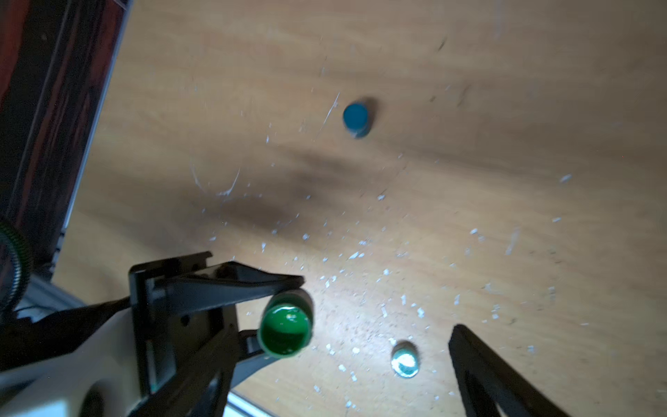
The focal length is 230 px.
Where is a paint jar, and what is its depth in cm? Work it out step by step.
Pixel: (286, 326)
Endpoints: (262, 315), (312, 330)
Apparent size = √((312 − 262)² + (330 − 315)²) = 52 px
Actual size ≈ 3.0 cm
Depth = focal length × actual size / apparent size = 230 × 3.0 / 52 = 13.3 cm
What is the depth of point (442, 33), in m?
0.307
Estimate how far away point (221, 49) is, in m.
0.391
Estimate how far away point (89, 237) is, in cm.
42.7
